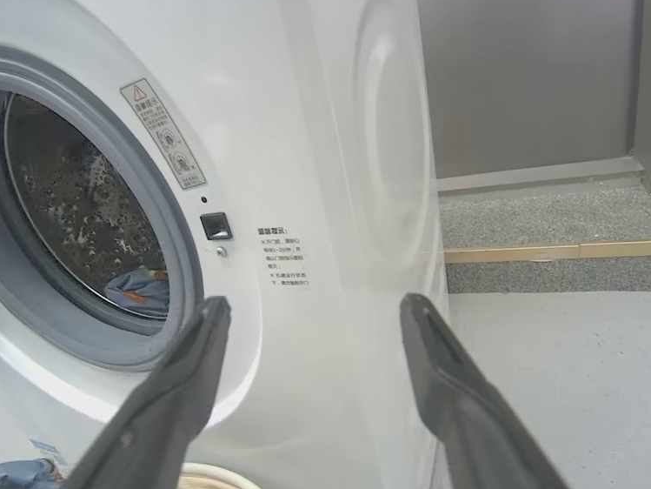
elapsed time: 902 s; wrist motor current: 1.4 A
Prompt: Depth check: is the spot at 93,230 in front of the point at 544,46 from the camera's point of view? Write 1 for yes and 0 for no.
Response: 1

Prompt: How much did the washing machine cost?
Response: Can't tell from the photo.

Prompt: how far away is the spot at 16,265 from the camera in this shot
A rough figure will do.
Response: Approximately 510 millimetres.

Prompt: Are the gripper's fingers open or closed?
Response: The gripper is open, with a wide gap between its fingers.

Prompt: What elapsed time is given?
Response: 902 s

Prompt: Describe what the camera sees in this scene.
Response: A white front-loading washing machine fills the left side, with its round opening showing a metal drum and a piece of blue cloth inside. Two dark gripper fingers reach in from the bottom edge. On the right are a pale floor, a speckled grey step with a gold-coloured edge, and a plain grey surface behind it.

